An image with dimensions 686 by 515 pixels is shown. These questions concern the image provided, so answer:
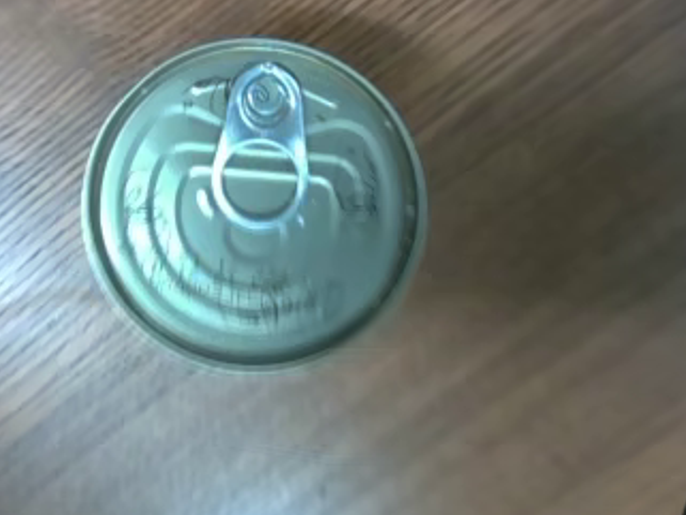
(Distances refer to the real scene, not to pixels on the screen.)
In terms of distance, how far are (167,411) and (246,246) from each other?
0.223 ft

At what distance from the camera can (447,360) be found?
204mm

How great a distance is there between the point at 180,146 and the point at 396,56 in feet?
0.212

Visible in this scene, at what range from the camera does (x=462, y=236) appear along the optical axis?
0.195 meters

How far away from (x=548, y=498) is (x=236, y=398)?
10.6cm

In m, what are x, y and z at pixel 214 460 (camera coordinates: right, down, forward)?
(-0.038, 0.060, 0.203)

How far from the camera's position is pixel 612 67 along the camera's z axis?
0.618 ft

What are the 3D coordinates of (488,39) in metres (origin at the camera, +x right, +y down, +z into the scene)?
(0.038, -0.056, 0.183)

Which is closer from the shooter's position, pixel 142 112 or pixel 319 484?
pixel 142 112

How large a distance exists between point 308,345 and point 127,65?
8.3cm

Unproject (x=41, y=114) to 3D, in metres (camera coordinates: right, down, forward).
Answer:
(-0.076, -0.036, 0.174)

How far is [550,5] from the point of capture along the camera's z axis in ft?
0.599

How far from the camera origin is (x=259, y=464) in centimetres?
20.5

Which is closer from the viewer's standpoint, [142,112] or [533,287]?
[142,112]

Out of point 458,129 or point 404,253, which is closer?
point 404,253

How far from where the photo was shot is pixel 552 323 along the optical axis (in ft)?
0.673

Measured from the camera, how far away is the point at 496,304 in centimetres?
20.1

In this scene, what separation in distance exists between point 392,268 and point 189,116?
0.057 m

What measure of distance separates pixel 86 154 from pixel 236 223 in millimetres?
51

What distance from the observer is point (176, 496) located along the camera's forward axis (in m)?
0.204

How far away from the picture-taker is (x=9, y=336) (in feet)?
0.611

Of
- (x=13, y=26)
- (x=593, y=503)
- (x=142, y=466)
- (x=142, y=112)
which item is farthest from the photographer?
(x=593, y=503)

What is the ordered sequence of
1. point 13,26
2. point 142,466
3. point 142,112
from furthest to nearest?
point 142,466
point 13,26
point 142,112
